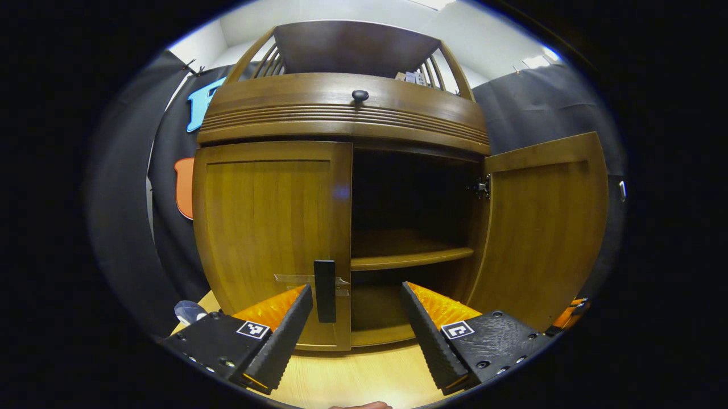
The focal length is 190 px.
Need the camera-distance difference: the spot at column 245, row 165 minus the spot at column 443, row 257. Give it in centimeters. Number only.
-8.0
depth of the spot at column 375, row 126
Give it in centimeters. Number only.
22.7
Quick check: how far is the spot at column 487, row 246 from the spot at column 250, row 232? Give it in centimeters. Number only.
39.3
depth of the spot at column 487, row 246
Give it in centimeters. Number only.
27.1
